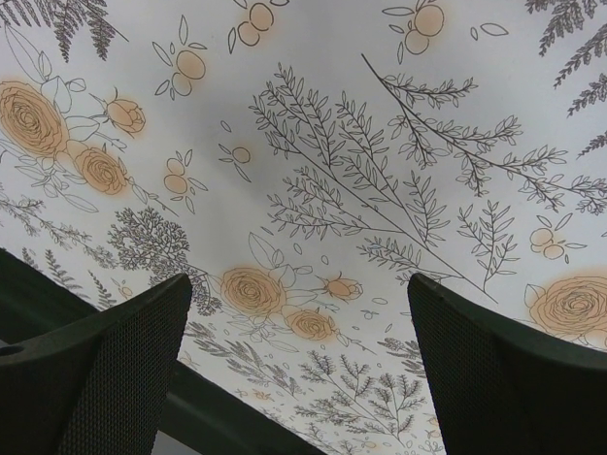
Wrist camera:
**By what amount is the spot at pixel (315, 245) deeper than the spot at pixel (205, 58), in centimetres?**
4.3

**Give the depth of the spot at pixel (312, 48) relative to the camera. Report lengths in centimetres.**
14.5

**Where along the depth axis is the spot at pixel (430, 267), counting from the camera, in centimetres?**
19.1

